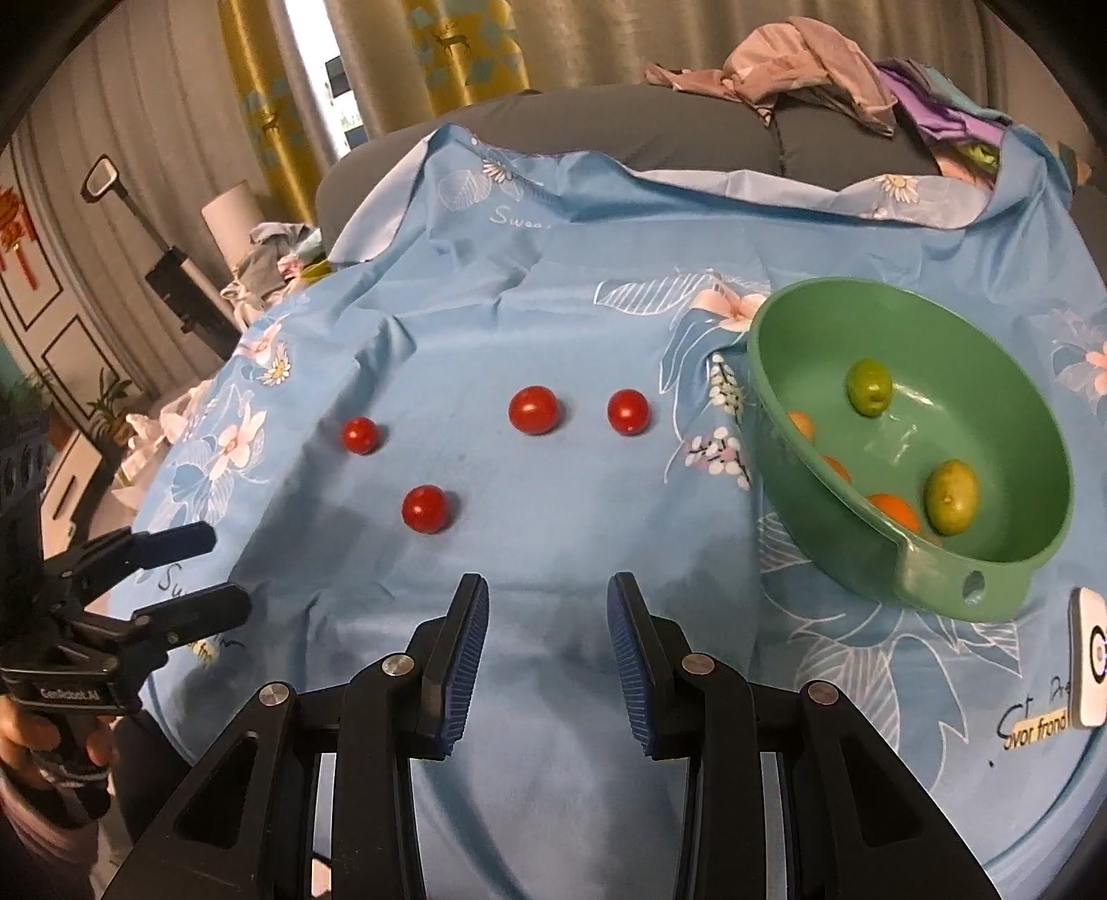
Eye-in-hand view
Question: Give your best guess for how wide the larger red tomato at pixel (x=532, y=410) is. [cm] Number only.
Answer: 3

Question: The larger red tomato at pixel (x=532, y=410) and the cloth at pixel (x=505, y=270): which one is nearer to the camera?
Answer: larger red tomato

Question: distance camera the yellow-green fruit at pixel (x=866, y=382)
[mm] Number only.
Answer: 216

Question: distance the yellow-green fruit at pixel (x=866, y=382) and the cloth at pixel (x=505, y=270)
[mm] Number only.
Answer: 337

